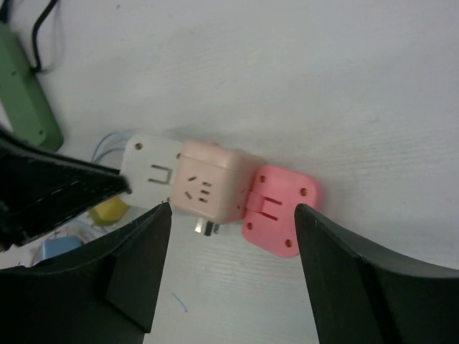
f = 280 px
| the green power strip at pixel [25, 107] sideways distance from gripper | Left by 29 centimetres. |
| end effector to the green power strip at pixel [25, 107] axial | 23 centimetres. |
